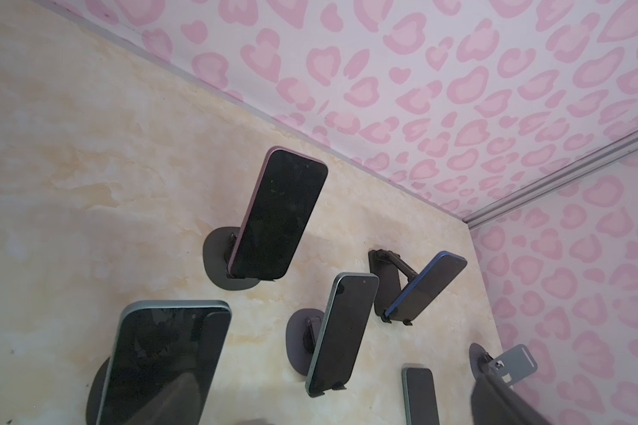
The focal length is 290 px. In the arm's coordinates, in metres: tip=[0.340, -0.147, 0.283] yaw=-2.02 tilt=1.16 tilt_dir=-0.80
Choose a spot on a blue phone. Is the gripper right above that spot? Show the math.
Blue phone: pixel (445, 267)
Where the gripper would land: (155, 416)
Offset right in the picture ≈ 0.318 m
Offset up in the picture ≈ 0.178 m
Picture right, in the arm's axes = (cos(yaw), sin(yaw)) = (cos(-2.02), sin(-2.02)) = (-0.434, -0.901)
Picture up, in the arm's axes = (-sin(yaw), cos(yaw)) = (0.901, -0.434)
Move = offset right · picture right + offset up · picture up = 0.318 · (-0.434, -0.901) + 0.178 · (0.901, -0.434) = (0.022, -0.364) m
Goal = tip + move = (0.340, -0.147) + (0.022, -0.364) = (0.362, -0.511) m
Length of the move = √(0.022² + (-0.364)²) = 0.365 m
Lined up (within 0.02 m)? 0.365 ≥ 0.02, so no
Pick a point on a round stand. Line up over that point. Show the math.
Round stand: pixel (298, 334)
Where the gripper would land: (155, 416)
Offset right in the picture ≈ 0.148 m
Offset up in the picture ≈ 0.090 m
Picture right, in the arm's axes = (cos(yaw), sin(yaw)) = (cos(-2.02), sin(-2.02)) = (-0.434, -0.901)
Picture up, in the arm's axes = (-sin(yaw), cos(yaw)) = (0.901, -0.434)
Move = offset right · picture right + offset up · picture up = 0.148 · (-0.434, -0.901) + 0.090 · (0.901, -0.434) = (0.017, -0.172) m
Goal = tip + move = (0.340, -0.147) + (0.017, -0.172) = (0.357, -0.319) m
Length of the move = √(0.017² + (-0.172)²) = 0.173 m
Lined up to begin with (within 0.02 m)? 0.173 ≥ 0.02, so no
